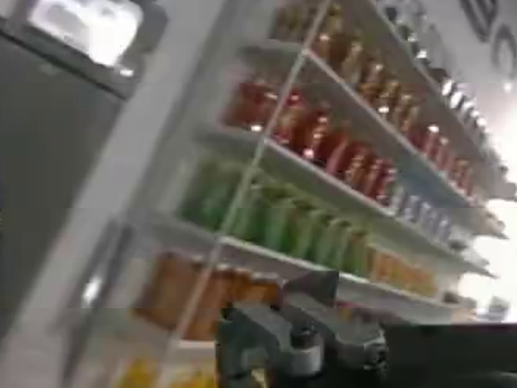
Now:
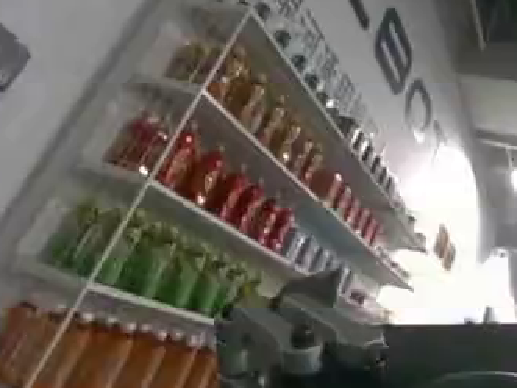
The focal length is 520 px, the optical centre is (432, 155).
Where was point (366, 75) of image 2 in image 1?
[452, 25]
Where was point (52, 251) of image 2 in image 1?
[186, 207]
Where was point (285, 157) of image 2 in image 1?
[383, 111]
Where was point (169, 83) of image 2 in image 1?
[273, 45]
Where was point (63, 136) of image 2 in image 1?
[184, 102]
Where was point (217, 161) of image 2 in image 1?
[322, 118]
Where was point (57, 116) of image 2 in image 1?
[178, 83]
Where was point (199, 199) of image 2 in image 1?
[309, 155]
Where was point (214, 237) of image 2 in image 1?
[324, 191]
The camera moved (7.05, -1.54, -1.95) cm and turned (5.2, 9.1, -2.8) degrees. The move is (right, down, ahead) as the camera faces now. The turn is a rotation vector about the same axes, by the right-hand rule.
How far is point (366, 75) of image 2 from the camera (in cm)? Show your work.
Match in image 1: (452, 25)
Lens distortion: small
Without the rotation = (452, 25) rotated by (-5.2, -9.1, 2.8) degrees = (375, 73)
Parallax in x = 375 - 366 = 9 px, too small to triangulate
Estimated depth ≈ 334.3 cm
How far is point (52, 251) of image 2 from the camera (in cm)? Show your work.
Match in image 1: (186, 207)
Lens distortion: too large to triangulate
Estimated depth ≈ 157.0 cm
